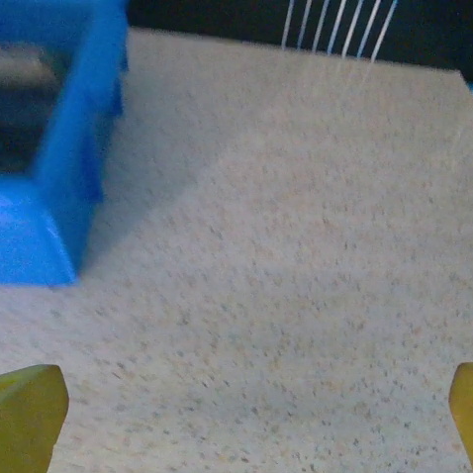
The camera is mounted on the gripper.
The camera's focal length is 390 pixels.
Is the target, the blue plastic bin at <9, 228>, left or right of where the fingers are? Left.
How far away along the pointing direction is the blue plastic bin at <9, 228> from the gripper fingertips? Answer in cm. 8.9 centimeters.
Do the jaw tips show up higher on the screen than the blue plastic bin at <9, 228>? No.
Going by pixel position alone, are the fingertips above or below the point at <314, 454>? Above.
